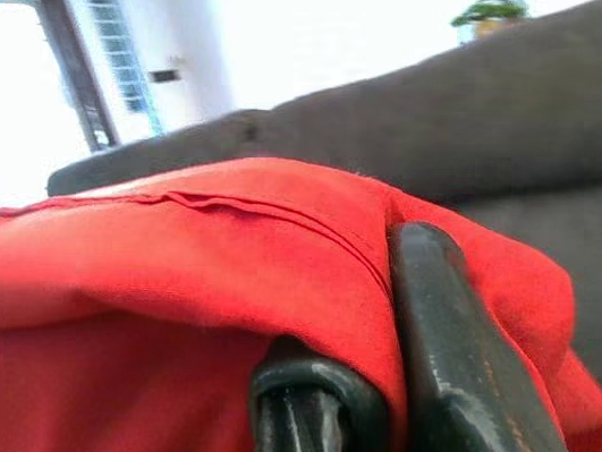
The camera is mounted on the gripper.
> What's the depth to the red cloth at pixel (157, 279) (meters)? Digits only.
0.06
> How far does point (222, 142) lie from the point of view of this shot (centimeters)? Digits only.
82
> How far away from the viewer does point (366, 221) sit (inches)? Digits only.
3
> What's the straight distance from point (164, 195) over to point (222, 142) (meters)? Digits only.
0.77
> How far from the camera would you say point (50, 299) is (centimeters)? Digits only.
7
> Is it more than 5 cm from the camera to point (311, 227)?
yes
